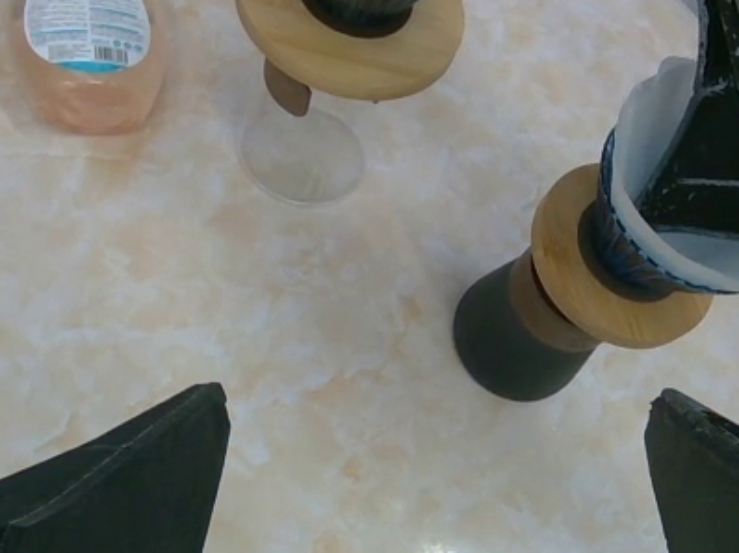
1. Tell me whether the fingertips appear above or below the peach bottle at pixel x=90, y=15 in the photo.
below
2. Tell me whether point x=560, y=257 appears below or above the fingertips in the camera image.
above
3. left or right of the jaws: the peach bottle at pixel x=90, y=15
left
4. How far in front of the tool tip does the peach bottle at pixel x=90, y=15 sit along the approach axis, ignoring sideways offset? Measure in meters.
0.327 m
